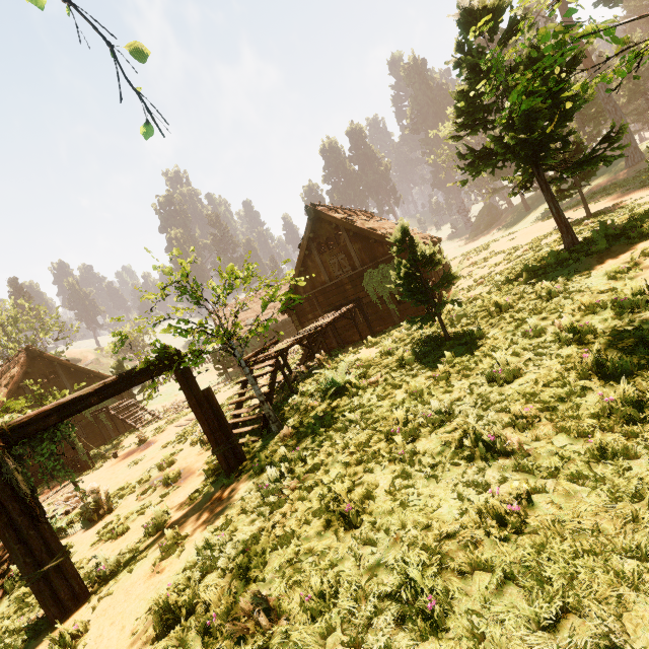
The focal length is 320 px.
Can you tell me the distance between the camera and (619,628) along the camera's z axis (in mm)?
2361

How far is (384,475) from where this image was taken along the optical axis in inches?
206

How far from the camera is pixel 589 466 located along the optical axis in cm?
385

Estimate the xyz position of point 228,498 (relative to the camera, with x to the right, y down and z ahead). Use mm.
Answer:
(-2030, 3685, 6875)

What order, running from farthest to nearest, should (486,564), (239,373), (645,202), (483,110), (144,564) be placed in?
(239,373) > (645,202) > (483,110) > (144,564) > (486,564)

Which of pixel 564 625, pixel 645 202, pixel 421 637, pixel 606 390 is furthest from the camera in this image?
pixel 645 202

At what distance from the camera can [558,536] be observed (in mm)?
3246

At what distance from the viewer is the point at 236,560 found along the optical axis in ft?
14.4

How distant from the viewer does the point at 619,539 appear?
293 centimetres

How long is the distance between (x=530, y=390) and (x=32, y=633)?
9.76m

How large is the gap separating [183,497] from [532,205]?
2223 inches

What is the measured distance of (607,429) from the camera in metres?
4.20

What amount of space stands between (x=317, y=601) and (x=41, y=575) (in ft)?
18.7

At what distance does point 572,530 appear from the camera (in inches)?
126

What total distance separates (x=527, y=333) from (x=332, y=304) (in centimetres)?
1251

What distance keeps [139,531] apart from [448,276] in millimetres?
10188

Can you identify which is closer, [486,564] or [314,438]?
[486,564]

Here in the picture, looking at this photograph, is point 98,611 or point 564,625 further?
point 98,611

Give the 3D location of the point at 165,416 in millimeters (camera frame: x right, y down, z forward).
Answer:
(-11073, 6403, 22641)

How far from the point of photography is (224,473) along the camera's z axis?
8312mm

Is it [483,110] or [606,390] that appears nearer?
[606,390]

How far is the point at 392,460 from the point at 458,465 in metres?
1.12

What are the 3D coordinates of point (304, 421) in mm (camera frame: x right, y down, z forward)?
(-517, 2530, 8477)
